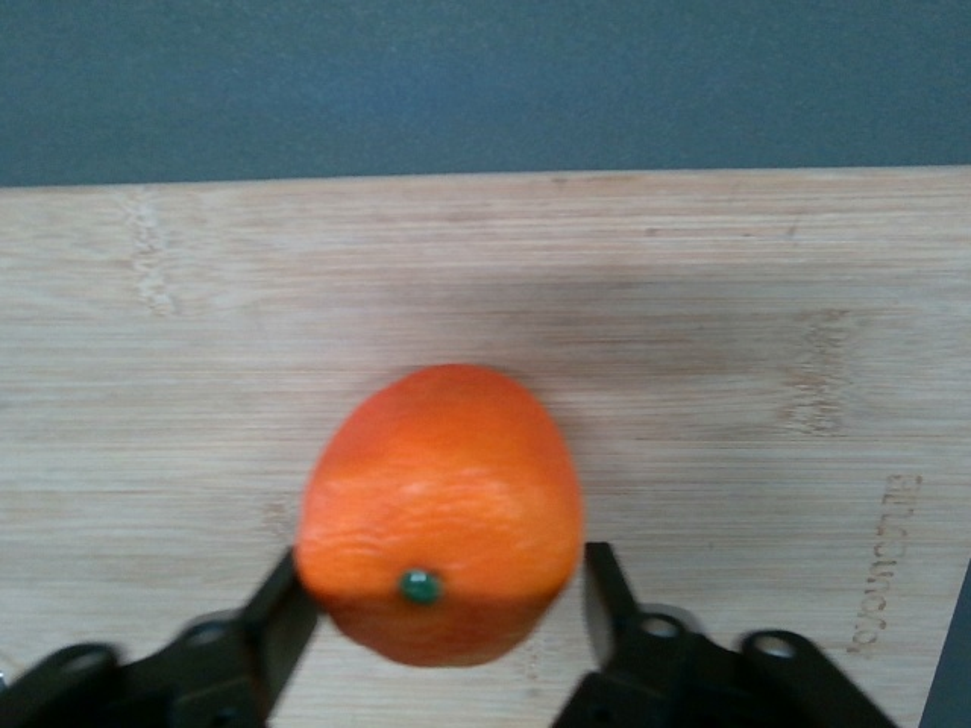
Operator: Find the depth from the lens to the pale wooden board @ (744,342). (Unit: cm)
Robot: Maybe 15.8 centimetres.
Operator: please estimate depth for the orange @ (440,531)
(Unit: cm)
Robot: Its depth is about 11.8 centimetres.
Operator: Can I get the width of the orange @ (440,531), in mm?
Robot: Around 60 millimetres, I'd say.
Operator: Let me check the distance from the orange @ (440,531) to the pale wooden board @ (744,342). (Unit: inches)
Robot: I get 3.8 inches.
